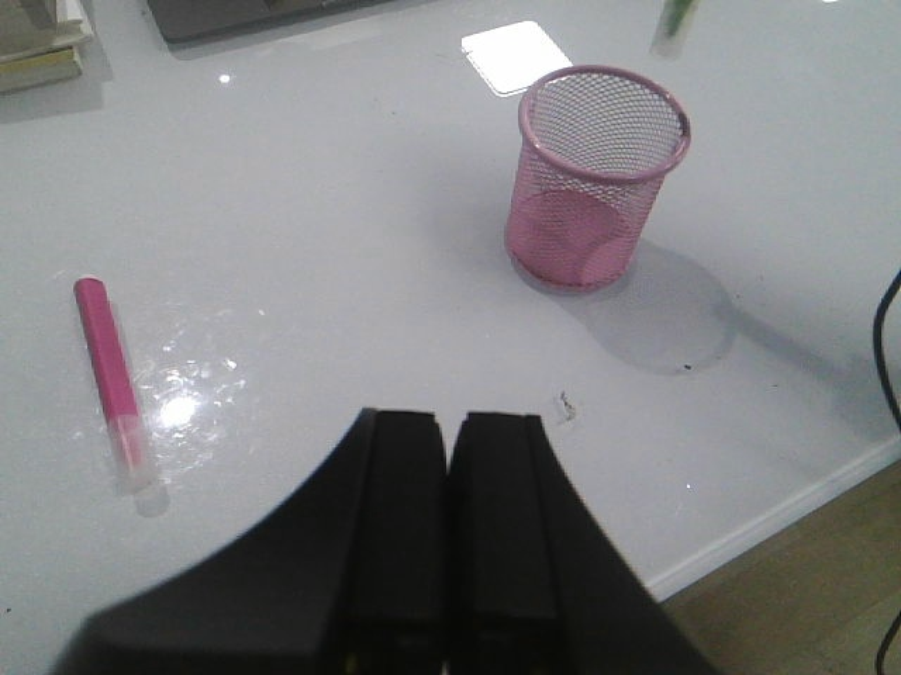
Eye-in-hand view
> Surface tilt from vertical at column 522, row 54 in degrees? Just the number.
90
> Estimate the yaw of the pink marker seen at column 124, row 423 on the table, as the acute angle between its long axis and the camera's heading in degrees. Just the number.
29
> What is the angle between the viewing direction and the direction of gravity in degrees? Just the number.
32
